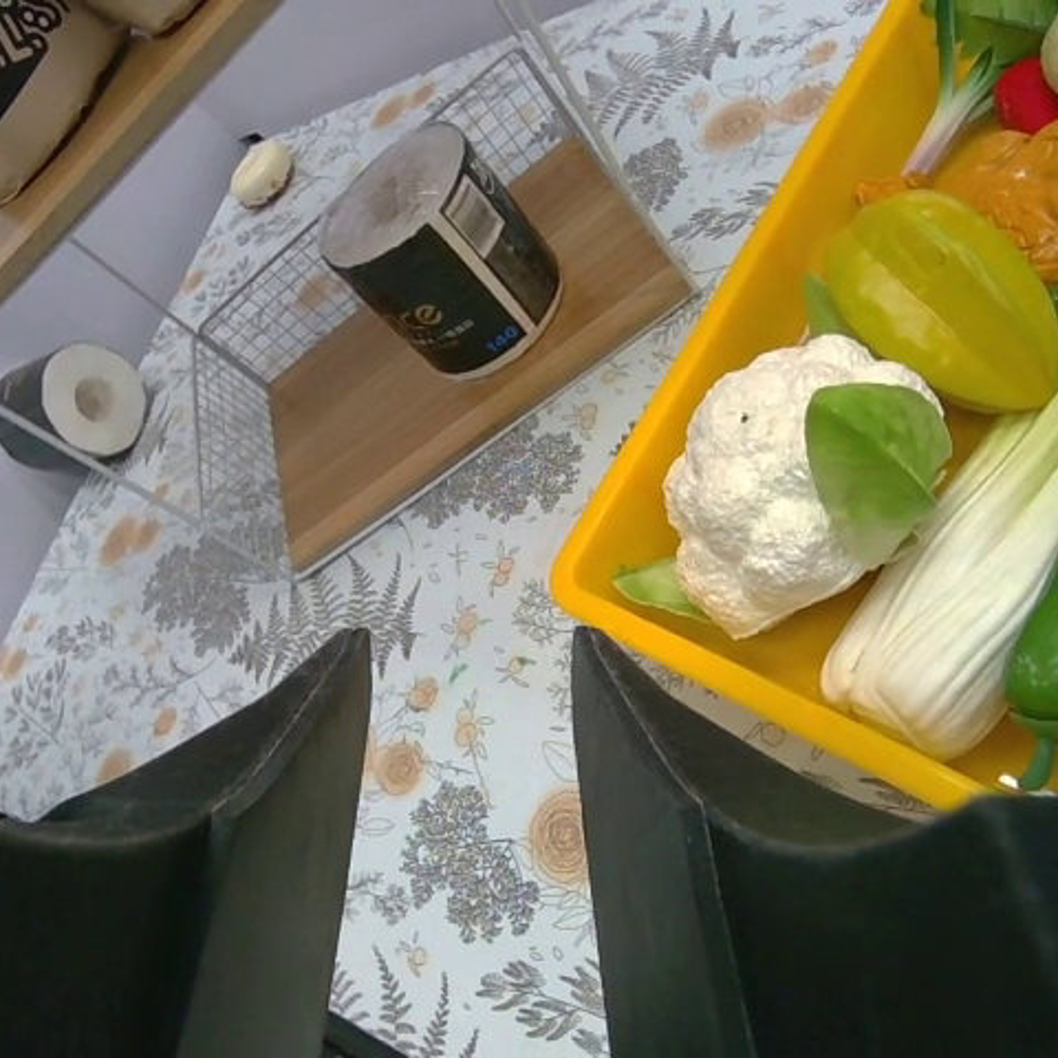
In this image, is the black-wrapped paper towel roll at pixel (428, 236) narrower than 5.6 cm?
A: Yes
B: No
B
So how far away from us is the yellow bin in this picture?
A: 65 cm
B: 39 cm
C: 110 cm
B
Quick one: depth of the black-wrapped paper towel roll at pixel (428, 236)?
A: 85 cm
B: 44 cm
B
Estimate how far the black-wrapped paper towel roll at pixel (428, 236) lies from the yellow bin at pixel (880, 109) in the physical scene.
A: 22 cm
B: 47 cm
A
